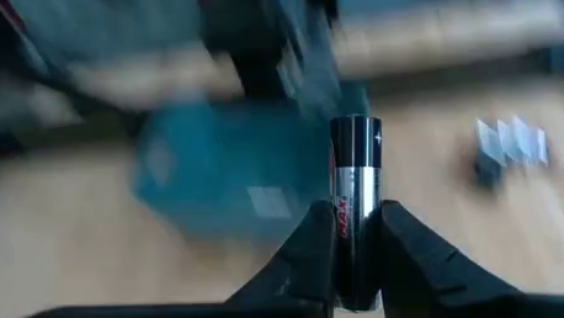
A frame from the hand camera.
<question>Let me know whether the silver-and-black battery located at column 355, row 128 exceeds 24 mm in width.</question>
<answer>No</answer>
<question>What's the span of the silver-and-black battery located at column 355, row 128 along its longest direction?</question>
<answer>Around 48 mm long.</answer>
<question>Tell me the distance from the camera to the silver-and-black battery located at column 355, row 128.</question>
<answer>I'd estimate 100 mm.</answer>
